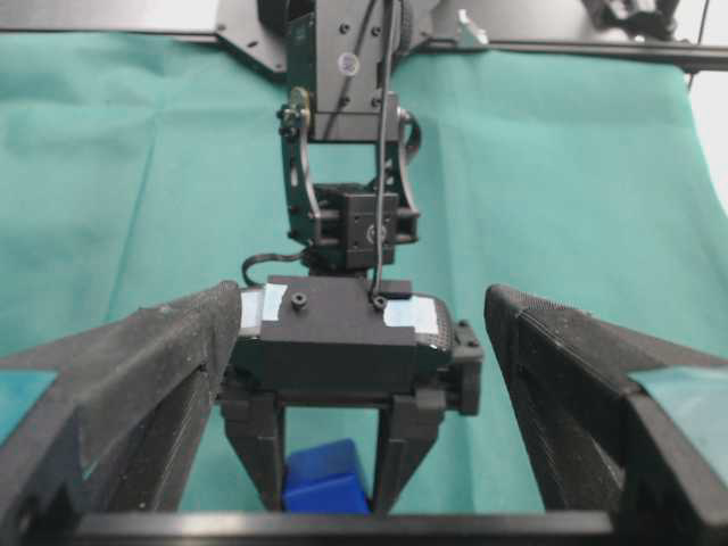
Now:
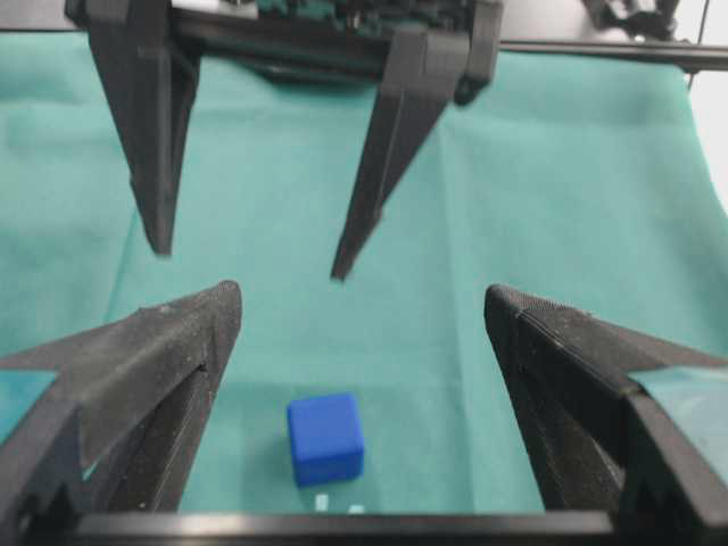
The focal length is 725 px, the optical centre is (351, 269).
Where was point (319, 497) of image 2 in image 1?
hidden
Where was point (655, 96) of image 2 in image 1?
[655, 96]
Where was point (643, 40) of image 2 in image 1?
[643, 40]
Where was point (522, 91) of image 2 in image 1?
[522, 91]
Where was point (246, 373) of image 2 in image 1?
hidden
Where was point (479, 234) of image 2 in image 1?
[479, 234]
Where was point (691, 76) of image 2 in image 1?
[691, 76]
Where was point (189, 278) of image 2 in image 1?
[189, 277]
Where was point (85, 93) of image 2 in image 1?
[86, 94]
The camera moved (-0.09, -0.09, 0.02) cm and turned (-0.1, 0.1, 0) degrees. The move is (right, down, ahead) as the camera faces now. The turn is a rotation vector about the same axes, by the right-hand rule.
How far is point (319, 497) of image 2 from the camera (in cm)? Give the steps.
Same point in image 1: hidden, so can't triangulate
Depth ≈ 41.2 cm
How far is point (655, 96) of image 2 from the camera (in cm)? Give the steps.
Same point in image 1: (655, 96)
Lens distortion: small
Corrected for the turn = (655, 96) rotated by (0.1, -0.1, 0) degrees = (654, 95)
Shift in x = 654 − 655 = -1 px, too small to triangulate
Depth ≈ 64.4 cm
